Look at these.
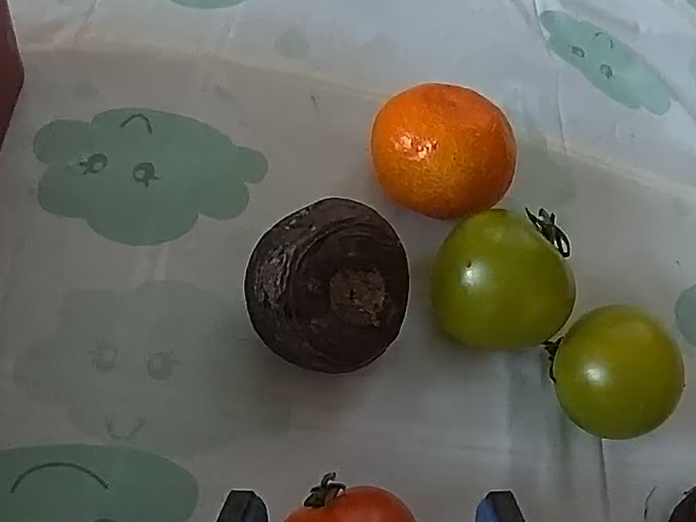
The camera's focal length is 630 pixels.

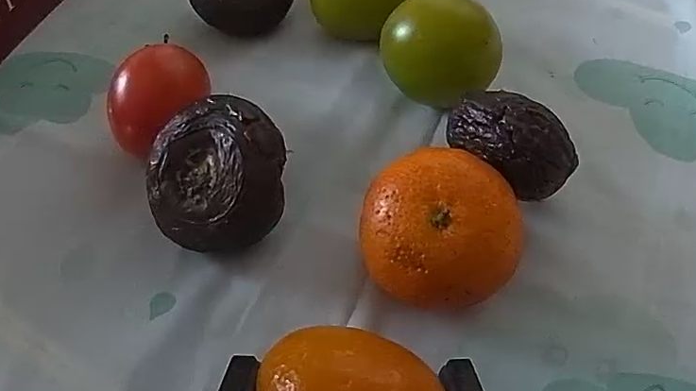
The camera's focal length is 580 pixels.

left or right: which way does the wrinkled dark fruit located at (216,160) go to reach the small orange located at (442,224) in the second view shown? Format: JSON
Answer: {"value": "right"}
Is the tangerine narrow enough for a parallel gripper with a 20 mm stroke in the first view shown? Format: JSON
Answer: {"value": false}
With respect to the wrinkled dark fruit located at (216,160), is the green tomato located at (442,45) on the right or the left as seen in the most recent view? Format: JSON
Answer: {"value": "right"}
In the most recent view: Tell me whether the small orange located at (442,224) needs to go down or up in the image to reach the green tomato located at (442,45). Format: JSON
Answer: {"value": "up"}
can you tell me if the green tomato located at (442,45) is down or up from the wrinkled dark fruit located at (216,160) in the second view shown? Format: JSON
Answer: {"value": "up"}
